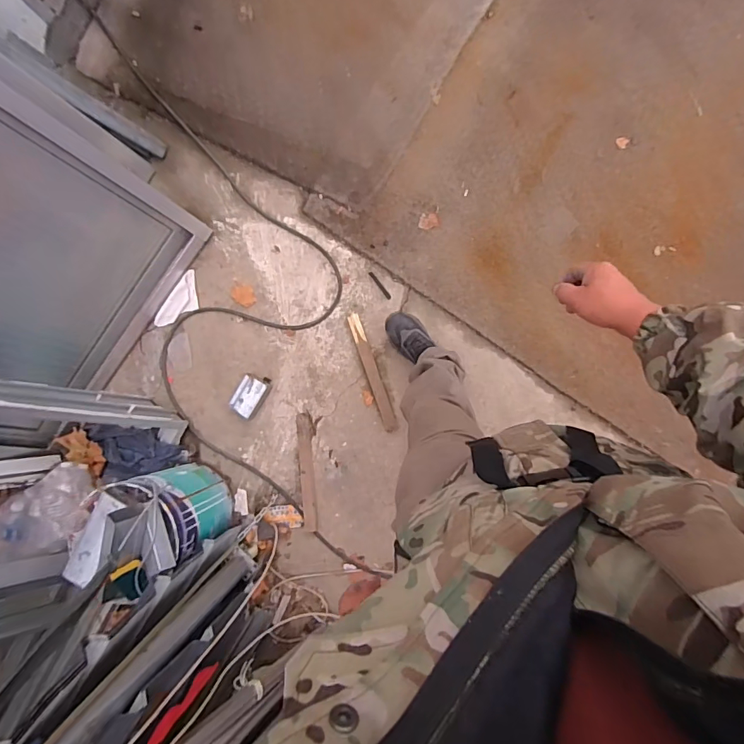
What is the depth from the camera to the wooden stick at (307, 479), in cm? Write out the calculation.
Edge pixels: (304, 411), (310, 532)
Physical span across the view ≈ 38.2 cm
Span in pixels = √((310 − 304)² + (532 − 411)²) = 121 px
Focal length ≈ 450 px
Depth = focal length × physical span ÷ span in pixels = 450 × 38.2 ÷ 121 = 142.1 cm
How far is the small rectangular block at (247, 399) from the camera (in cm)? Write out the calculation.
Edge pixels: (266, 378), (242, 418)
Physical span across the view ≈ 14.6 cm
Span in pixels = √((266 − 242)² + (418 − 378)²) = 47 px
Depth = focal length × physical span ÷ span in pixels = 450 × 14.6 ÷ 47 = 139.8 cm
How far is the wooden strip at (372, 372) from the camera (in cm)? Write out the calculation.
Edge pixels: (351, 313), (393, 431)
Physical span across the view ≈ 38.6 cm
Span in pixels = √((393 − 351)² + (431 − 313)²) = 125 px
Depth = focal length × physical span ÷ span in pixels = 450 × 38.6 ÷ 125 = 139.0 cm
